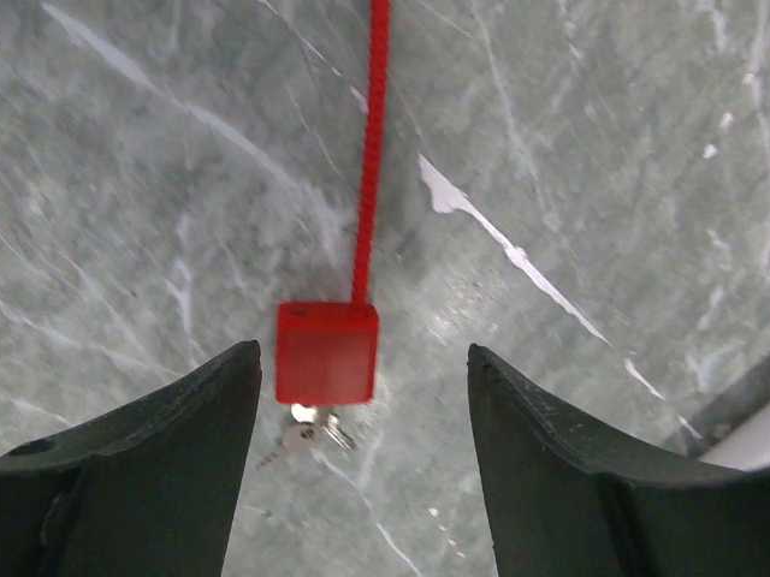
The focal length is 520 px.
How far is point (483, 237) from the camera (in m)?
0.177
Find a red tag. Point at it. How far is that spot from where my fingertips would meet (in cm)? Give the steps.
Where the fingertips would meet: pixel (363, 352), depth: about 14.9 cm
Red tag: pixel (327, 331), depth: about 16.4 cm
Ahead = object depth - fingertip depth = 16.4 - 14.9 = 1.5 cm
Right of the fingertips: about -1.2 cm
Down from the fingertips: about -0.5 cm
Distance = sqrt(ahead^2 + right^2 + down^2) = sqrt(1.5^2 + (-1.2)^2 + (-0.5)^2) = 2.0 cm
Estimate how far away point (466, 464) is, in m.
0.213
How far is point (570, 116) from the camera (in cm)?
16.5
